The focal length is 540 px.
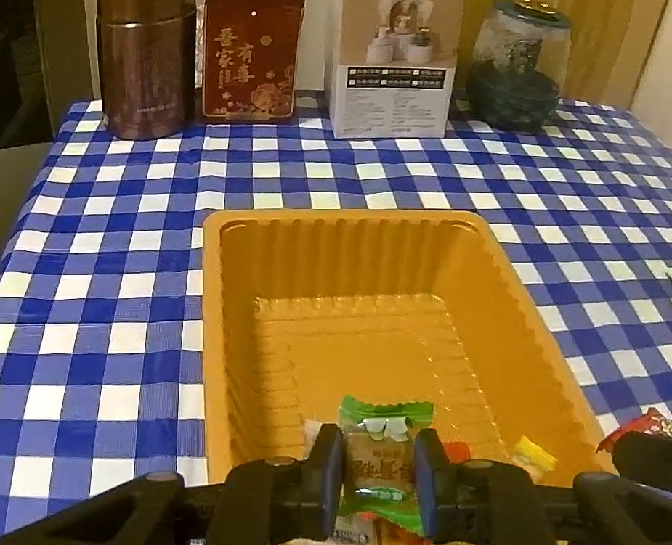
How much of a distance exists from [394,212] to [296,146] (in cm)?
22.2

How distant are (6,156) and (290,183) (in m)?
0.522

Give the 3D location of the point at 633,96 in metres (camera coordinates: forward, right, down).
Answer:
(0.782, 0.494, -0.307)

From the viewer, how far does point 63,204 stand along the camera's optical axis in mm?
474

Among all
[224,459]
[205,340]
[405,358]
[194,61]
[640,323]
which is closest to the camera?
[224,459]

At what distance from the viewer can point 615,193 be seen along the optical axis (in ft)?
1.896

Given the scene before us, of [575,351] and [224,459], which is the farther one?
[575,351]

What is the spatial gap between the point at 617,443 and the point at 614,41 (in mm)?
750

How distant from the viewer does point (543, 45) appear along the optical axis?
0.581 m

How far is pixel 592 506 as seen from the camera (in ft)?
0.259

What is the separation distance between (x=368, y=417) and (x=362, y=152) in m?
0.477

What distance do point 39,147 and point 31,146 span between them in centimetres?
1.4

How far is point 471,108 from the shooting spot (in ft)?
2.287

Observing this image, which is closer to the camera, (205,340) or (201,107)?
(205,340)

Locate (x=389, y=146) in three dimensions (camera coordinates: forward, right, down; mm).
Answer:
(604, 59, -144)

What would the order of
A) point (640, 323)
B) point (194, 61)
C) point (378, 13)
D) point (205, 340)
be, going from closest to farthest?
point (205, 340)
point (640, 323)
point (378, 13)
point (194, 61)

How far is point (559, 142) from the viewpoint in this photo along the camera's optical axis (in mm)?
655

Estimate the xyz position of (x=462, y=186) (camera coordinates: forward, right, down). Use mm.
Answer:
(552, 131, -91)

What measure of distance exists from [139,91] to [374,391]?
0.410m

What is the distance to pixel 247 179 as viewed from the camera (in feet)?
1.737

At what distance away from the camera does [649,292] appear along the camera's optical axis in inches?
17.84

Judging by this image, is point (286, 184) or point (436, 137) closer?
point (286, 184)

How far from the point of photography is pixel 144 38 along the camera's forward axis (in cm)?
50.6
